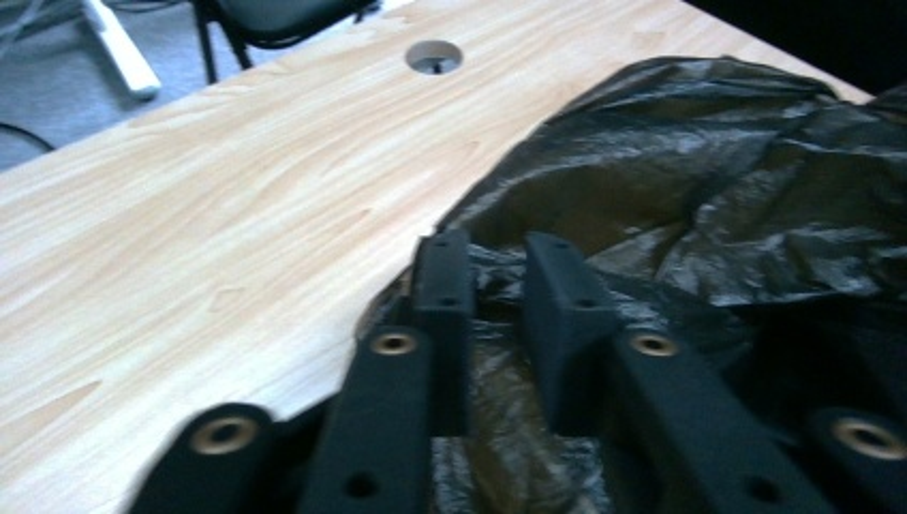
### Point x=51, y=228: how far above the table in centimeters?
0 cm

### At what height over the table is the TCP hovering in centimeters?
14 cm

